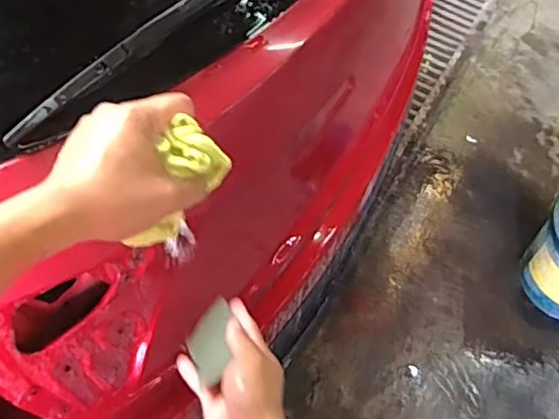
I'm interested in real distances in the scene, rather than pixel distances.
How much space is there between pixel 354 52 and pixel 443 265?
0.952 meters

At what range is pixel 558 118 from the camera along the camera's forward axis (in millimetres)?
2073

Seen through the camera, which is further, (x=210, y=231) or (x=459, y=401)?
(x=459, y=401)

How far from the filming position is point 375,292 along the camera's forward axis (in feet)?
5.440

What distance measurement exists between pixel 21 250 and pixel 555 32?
98.20 inches

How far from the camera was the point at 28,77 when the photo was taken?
0.555m

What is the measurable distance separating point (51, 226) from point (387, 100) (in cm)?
84.3

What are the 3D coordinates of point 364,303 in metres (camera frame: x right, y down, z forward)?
(0.246, 0.274, 1.641)

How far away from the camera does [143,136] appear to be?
0.406 m

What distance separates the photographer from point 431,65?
2.220m

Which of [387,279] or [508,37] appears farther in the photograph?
[508,37]

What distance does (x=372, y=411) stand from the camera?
148.0 cm

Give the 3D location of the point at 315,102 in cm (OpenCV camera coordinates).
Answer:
(5.8, -17.0, 91.4)

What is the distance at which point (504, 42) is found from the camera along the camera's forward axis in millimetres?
2289

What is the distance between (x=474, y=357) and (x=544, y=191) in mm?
647

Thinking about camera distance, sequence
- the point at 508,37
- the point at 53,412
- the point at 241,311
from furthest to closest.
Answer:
the point at 508,37 → the point at 53,412 → the point at 241,311

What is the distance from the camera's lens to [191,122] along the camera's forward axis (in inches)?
16.84

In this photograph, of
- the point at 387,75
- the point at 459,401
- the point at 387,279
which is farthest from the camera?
the point at 387,279

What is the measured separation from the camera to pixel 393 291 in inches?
65.61

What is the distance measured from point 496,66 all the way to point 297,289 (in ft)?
5.240

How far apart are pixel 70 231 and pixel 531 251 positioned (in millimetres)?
1528

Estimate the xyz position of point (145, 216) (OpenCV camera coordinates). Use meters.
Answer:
(-0.098, 0.005, 0.414)
